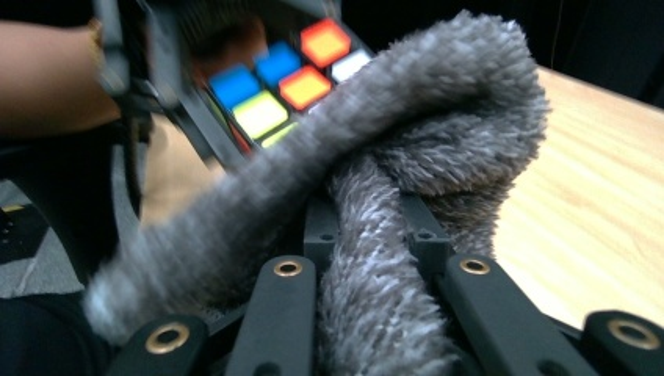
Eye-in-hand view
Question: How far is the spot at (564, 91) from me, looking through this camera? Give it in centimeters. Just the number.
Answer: 47.2

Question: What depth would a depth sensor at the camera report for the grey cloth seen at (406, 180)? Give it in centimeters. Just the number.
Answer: 9.1

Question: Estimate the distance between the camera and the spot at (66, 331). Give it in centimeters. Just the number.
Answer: 25.1

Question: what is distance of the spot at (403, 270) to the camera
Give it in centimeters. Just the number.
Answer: 6.9

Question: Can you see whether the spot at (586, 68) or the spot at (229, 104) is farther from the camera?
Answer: spot at (586, 68)

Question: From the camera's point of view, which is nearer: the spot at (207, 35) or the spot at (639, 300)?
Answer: spot at (207, 35)

